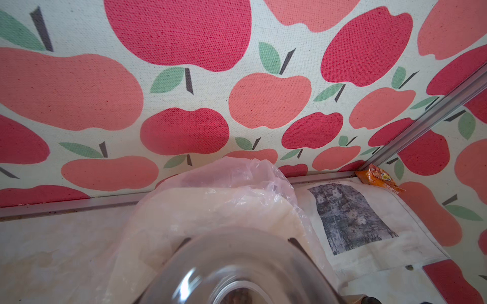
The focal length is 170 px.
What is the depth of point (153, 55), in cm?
25.0
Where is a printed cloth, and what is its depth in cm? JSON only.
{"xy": [350, 218], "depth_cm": 44.5}
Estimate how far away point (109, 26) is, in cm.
21.3
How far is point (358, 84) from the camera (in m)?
0.39
